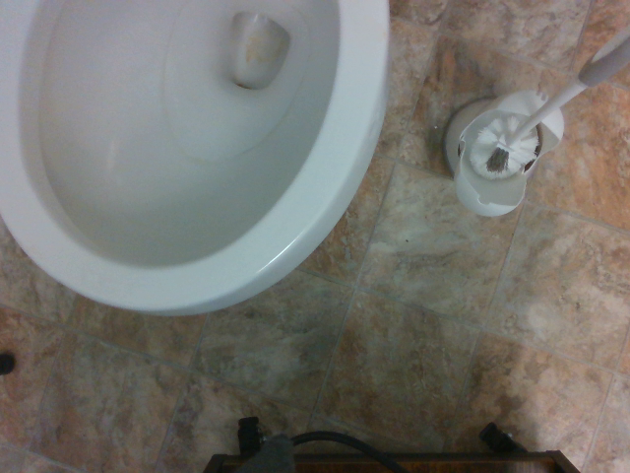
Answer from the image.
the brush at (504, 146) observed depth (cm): 74.1
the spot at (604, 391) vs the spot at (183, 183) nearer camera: spot at (183, 183)
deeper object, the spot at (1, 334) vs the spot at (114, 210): spot at (1, 334)
